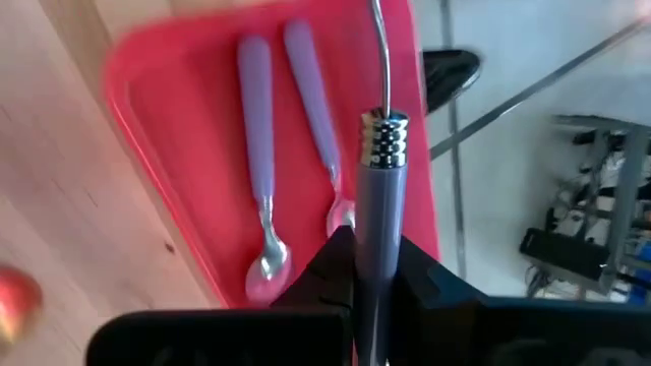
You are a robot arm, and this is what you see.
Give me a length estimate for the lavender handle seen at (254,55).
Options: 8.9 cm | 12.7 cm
8.9 cm

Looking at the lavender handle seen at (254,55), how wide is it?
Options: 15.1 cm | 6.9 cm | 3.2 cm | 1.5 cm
1.5 cm

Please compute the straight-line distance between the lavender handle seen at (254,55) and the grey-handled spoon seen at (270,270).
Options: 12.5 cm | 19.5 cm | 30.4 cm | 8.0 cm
12.5 cm

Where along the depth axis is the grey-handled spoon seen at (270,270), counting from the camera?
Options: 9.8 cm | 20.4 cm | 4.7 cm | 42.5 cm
20.4 cm

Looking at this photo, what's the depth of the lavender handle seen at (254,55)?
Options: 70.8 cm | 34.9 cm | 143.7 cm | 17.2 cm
17.2 cm

